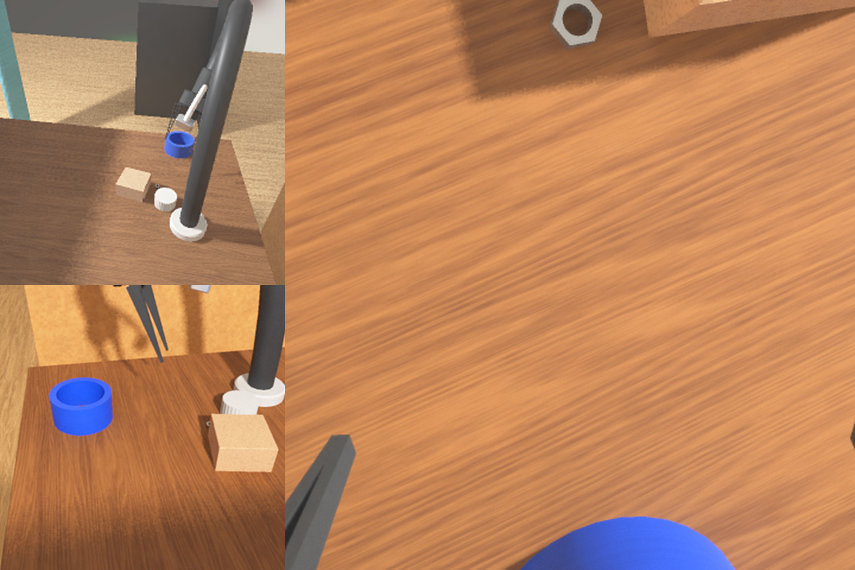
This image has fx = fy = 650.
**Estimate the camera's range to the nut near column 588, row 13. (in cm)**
18.7 centimeters

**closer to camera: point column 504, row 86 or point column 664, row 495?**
point column 504, row 86

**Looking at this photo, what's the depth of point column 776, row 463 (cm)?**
22.9 centimeters

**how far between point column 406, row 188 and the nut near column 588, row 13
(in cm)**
7.3 centimeters

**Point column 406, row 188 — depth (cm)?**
19.0 centimeters

